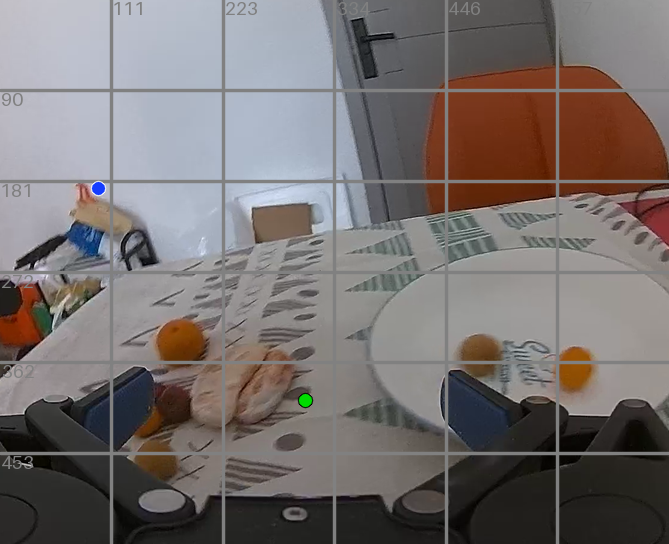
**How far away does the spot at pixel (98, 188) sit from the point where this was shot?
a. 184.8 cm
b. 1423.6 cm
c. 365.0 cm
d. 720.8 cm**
a

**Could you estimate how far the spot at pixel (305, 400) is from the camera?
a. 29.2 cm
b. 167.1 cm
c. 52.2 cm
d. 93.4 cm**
a

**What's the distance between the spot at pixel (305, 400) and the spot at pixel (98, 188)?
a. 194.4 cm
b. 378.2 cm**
a

